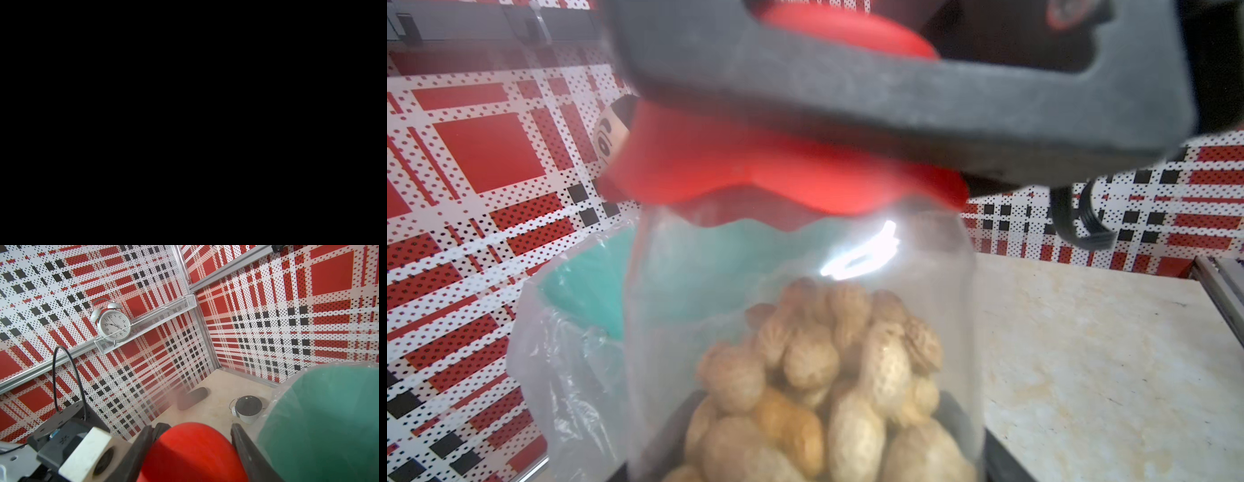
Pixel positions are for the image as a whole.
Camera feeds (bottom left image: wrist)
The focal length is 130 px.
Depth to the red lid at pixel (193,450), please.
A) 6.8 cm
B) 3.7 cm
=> A)
